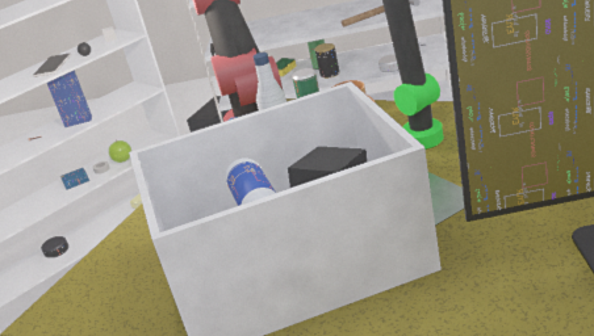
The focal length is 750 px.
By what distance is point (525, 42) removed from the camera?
0.94 metres

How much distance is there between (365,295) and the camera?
115.3 cm

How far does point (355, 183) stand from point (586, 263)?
1.231 feet

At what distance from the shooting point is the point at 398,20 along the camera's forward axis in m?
1.43

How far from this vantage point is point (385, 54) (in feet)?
9.39

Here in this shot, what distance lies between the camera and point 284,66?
2876 mm

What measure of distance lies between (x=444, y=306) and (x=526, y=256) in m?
0.17

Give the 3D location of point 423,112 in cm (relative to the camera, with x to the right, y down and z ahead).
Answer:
(25.2, -11.0, 150.0)

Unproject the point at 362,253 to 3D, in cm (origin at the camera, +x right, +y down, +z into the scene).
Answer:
(9.7, 12.8, 111.7)

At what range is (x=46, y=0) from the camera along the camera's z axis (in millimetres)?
2273

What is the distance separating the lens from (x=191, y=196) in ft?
4.33

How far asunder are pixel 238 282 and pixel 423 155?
0.32 metres

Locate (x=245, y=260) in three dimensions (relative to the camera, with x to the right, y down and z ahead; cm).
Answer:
(-7.3, 13.1, 106.2)

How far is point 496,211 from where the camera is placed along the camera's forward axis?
106.1 centimetres

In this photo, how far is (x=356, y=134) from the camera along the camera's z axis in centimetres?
135.8
